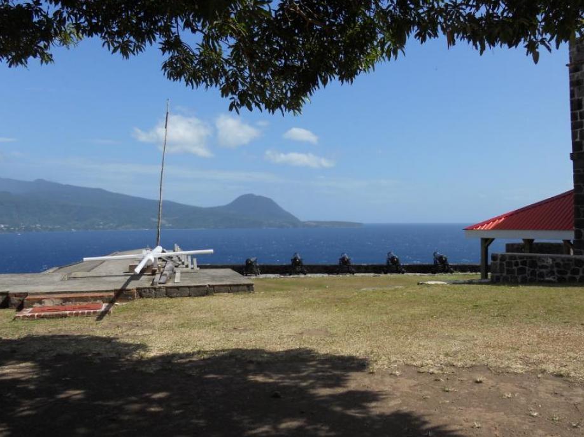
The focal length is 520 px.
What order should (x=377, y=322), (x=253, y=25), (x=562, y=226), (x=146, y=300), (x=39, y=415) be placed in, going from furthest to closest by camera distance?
1. (x=562, y=226)
2. (x=146, y=300)
3. (x=377, y=322)
4. (x=253, y=25)
5. (x=39, y=415)

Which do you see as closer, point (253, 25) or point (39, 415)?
point (39, 415)

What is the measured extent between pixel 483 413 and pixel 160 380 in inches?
143

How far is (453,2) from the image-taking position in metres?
6.66

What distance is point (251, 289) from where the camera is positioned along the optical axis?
14976 millimetres

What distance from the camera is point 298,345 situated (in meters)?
8.11

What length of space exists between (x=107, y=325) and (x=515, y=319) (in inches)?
304

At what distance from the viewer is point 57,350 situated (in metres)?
7.80

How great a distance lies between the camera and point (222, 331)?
9245mm

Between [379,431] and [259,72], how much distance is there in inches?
233

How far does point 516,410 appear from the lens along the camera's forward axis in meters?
5.15

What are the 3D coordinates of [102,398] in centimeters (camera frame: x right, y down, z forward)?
(-205, 195, 567)

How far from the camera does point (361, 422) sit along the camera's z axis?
16.3 feet

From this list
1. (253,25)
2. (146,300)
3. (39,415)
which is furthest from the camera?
(146,300)

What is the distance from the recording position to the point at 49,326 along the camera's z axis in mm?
9959

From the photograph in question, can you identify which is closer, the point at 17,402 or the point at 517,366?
the point at 17,402

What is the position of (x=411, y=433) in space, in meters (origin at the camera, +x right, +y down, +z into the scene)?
(1.07, 1.93, 4.71)

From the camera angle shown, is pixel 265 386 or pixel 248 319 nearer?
pixel 265 386

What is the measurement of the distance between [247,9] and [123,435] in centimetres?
492

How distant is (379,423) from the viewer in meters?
4.92

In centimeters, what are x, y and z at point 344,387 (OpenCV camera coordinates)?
(59, 191, 591)

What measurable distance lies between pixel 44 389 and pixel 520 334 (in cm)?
691

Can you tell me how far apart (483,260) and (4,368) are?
1798cm
